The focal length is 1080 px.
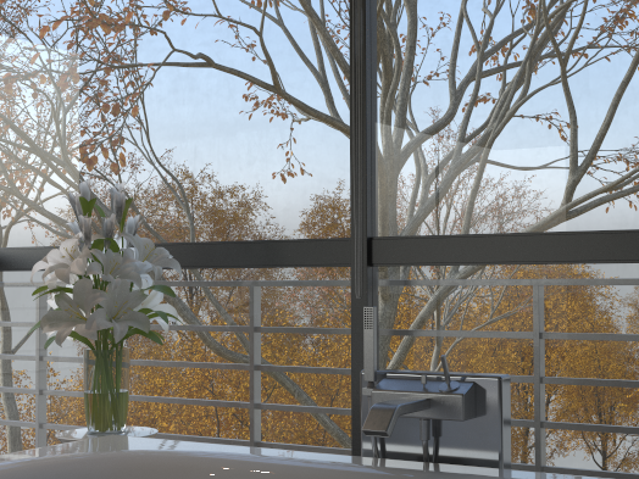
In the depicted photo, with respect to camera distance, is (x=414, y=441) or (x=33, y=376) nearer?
(x=414, y=441)

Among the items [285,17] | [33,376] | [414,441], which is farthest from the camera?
[33,376]

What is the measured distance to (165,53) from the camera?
6.32m

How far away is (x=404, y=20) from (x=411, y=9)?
1107cm

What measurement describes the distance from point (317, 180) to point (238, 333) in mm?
11002

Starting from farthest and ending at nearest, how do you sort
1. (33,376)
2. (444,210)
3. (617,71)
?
(33,376), (444,210), (617,71)

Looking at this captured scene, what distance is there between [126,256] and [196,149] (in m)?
2.72

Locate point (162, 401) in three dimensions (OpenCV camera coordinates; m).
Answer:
(-1.11, 1.16, 7.85)

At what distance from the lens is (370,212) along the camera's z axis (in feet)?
11.2

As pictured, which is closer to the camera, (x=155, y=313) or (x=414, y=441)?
(x=414, y=441)

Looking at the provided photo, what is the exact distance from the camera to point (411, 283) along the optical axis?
664 cm

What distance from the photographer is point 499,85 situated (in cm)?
495

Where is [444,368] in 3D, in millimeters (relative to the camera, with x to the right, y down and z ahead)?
(302, 312, 2593)

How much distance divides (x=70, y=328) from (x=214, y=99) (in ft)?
9.50

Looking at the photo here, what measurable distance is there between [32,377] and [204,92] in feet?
6.72

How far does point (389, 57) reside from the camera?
16.0 m

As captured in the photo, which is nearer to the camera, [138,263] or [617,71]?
[138,263]

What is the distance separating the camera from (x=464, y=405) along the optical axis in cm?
256

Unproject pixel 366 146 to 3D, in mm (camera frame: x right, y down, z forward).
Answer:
(149, -293, 3418)

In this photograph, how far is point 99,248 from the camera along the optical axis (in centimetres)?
340

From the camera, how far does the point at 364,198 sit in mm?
3417

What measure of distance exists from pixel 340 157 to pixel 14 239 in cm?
254

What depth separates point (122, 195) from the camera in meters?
3.35
